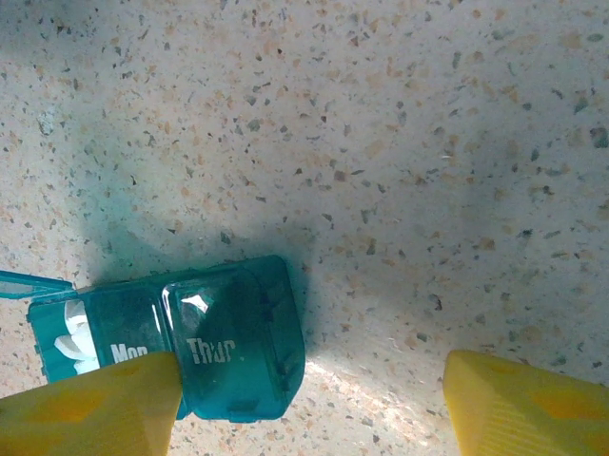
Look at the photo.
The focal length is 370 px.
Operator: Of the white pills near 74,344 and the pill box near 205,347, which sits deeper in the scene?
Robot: The white pills.
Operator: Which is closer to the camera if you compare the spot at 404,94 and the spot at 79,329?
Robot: The spot at 404,94.
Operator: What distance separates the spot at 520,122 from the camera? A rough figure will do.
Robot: Roughly 85 millimetres.
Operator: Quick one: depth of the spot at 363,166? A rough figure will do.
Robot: Roughly 99 millimetres.
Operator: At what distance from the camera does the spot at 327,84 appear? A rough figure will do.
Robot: Roughly 98 millimetres.
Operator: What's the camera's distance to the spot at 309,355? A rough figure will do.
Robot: Roughly 112 millimetres.
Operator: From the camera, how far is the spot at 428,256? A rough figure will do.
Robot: Roughly 96 millimetres.
